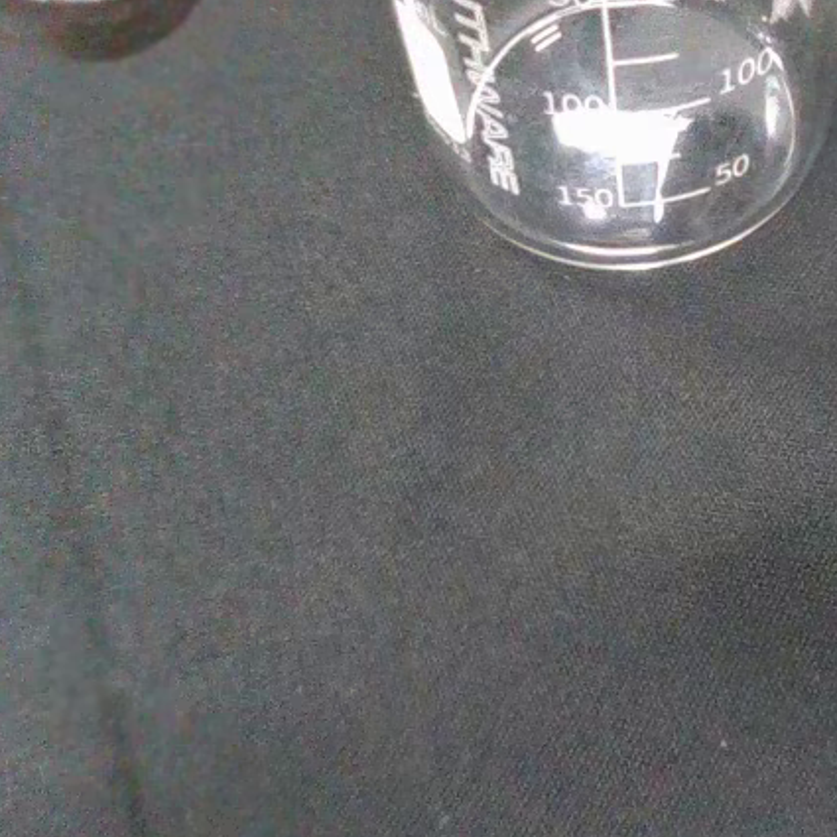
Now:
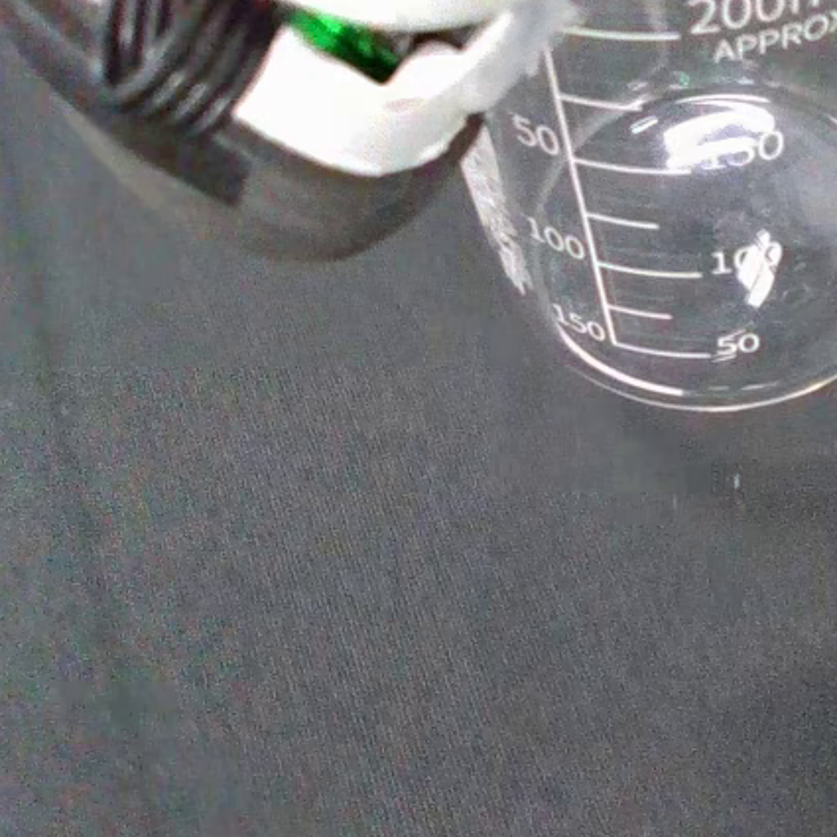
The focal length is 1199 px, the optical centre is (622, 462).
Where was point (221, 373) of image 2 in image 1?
[140, 156]
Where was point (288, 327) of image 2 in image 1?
[204, 112]
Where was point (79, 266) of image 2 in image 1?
[4, 55]
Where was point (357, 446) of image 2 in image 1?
[270, 225]
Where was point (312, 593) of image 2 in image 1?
[227, 362]
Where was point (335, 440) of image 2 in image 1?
[250, 220]
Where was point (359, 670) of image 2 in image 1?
[272, 431]
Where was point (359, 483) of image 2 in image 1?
[272, 260]
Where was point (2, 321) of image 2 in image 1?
out of view
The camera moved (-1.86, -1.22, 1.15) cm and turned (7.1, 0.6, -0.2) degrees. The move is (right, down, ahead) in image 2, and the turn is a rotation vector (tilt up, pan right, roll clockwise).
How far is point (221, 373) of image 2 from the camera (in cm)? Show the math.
Same point in image 1: (140, 156)
Lens distortion: small
With the camera's turn undone = (140, 156) rotated by (-7.1, -0.6, 0.2) degrees = (138, 308)
Parallax in x = 138 − 221 = -83 px
Pixels from centre = 138 − 622 = -484 px
Depth = (focal length × move right − pixels from centre × move ahead) ÷ parallax = (1199 × (-1.86) − (-484) × 1.15) ÷ (-83) = (-2230.14 − (-556.6)) ÷ (-83) = -1673.54 ÷ (-83) = 20.2 cm
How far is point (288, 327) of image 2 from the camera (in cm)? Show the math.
Same point in image 1: (204, 112)
Lens distortion: small
With the camera's turn undone = (204, 112) rotated by (-7.1, -0.6, 0.2) degrees = (203, 266)
Parallax in x = 203 − 288 = -85 px
Pixels from centre = 203 − 622 = -419 px
Depth = (focal length × move right − pixels from centre × move ahead) ÷ parallax = (1199 × (-1.86) − (-419) × 1.15) ÷ (-85) = (-2230.14 − (-481.85)) ÷ (-85) = -1748.29 ÷ (-85) = 20.6 cm
